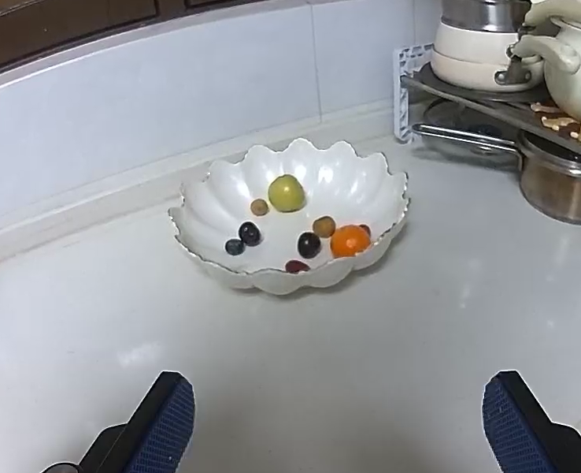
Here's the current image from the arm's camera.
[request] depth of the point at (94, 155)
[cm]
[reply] 66.0 cm
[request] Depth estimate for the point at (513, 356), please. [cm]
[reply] 41.0 cm
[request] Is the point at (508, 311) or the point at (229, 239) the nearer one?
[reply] The point at (508, 311)
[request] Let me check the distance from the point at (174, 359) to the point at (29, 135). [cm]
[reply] 38.8 cm
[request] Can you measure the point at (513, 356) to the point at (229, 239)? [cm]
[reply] 36.2 cm
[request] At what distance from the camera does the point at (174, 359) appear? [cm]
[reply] 46.6 cm
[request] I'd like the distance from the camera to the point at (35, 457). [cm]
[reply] 37.7 cm
